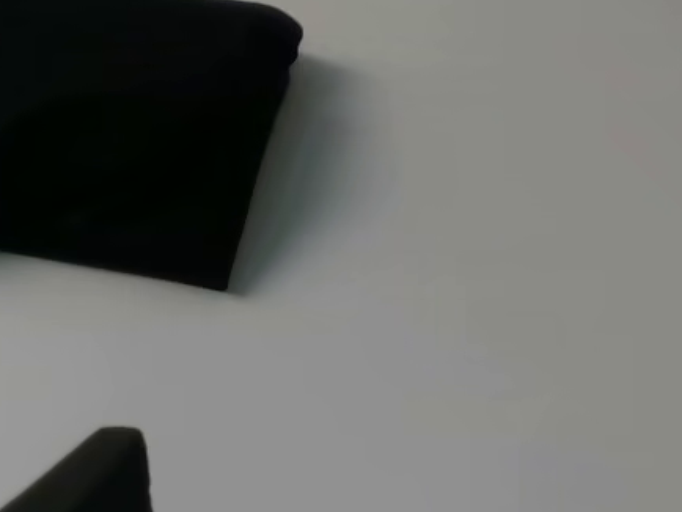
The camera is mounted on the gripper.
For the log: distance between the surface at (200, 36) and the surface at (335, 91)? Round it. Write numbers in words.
three inches
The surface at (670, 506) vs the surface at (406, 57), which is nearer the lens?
the surface at (670, 506)
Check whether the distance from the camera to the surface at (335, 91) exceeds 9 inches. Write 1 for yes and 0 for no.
1
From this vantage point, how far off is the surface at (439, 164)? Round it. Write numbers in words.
nineteen inches
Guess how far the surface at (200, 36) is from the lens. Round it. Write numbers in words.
nineteen inches
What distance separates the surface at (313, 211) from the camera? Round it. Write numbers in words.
eighteen inches
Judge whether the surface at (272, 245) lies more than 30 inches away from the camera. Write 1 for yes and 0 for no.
0
